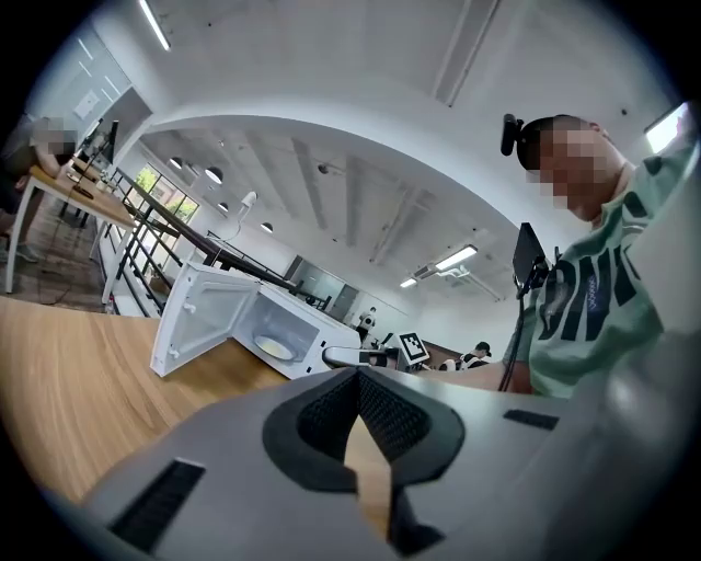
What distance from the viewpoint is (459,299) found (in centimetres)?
441.9

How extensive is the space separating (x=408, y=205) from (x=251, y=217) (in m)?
6.101

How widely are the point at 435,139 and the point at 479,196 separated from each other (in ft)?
1.961

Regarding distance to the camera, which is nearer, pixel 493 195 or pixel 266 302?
pixel 266 302

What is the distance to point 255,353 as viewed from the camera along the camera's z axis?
515 mm

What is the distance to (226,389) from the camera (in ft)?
1.002

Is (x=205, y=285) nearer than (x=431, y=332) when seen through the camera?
Yes

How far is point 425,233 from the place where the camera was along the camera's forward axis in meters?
3.584

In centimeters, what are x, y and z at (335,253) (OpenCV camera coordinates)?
(-66.6, -117.0, 602.8)

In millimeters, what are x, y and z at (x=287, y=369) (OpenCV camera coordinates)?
(-227, 290, 510)

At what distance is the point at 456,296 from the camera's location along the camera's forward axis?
15.223ft

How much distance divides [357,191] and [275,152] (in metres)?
2.382

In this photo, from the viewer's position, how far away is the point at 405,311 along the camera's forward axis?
5.789m

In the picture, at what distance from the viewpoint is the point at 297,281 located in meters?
5.945

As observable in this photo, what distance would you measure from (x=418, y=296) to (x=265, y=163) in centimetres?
655.5

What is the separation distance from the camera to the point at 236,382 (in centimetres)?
35.1

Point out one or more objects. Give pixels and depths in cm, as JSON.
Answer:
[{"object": "plate", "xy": [274, 348], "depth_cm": 55.3}]

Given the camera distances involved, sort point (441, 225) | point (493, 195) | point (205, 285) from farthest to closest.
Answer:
1. point (441, 225)
2. point (493, 195)
3. point (205, 285)
